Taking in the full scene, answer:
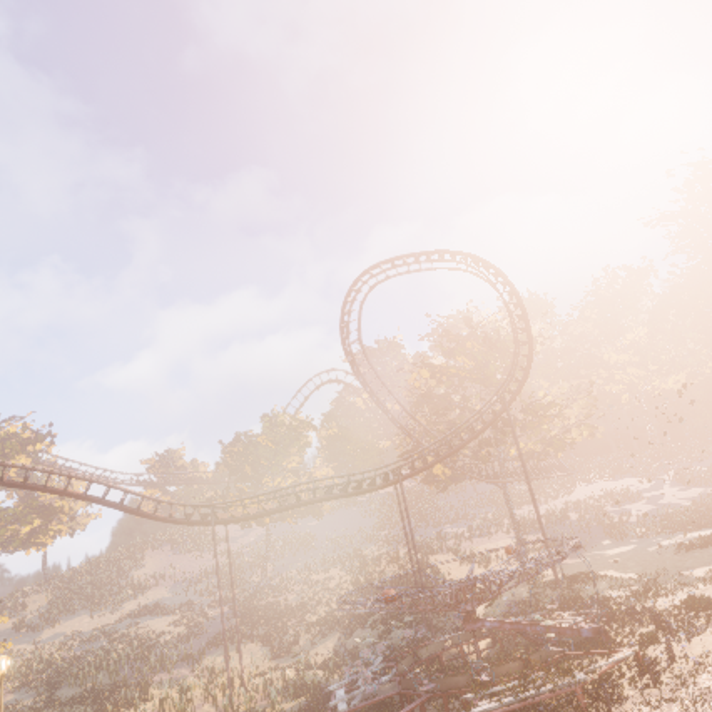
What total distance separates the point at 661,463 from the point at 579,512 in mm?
21112

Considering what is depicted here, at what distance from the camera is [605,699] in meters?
14.3

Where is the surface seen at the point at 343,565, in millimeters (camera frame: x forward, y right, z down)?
(52170, -694, 19870)

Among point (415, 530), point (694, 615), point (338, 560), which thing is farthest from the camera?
point (415, 530)

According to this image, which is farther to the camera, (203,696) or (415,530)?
(415,530)

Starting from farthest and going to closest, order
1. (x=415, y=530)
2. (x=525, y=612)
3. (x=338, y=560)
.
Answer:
(x=415, y=530)
(x=338, y=560)
(x=525, y=612)

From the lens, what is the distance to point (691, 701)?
1332 cm

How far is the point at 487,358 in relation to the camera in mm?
41593

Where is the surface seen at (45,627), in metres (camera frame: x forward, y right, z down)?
(54.40, -27.88, 24.92)

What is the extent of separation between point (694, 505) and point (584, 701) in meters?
40.8

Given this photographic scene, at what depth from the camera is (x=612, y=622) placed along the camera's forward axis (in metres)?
22.8

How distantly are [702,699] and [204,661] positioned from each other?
105 ft

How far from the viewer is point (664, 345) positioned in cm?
6255

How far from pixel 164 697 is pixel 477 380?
27.9m

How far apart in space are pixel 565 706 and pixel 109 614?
2001 inches

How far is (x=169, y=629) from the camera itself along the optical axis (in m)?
46.2

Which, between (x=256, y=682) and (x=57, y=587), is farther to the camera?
(x=57, y=587)

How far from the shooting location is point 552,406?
129ft

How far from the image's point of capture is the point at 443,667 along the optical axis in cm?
2305

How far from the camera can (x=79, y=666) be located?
40936 mm

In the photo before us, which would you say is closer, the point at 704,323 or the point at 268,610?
the point at 268,610

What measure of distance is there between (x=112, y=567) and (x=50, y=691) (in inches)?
1287

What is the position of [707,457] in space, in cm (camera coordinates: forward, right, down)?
(6407, 4555, 1305)
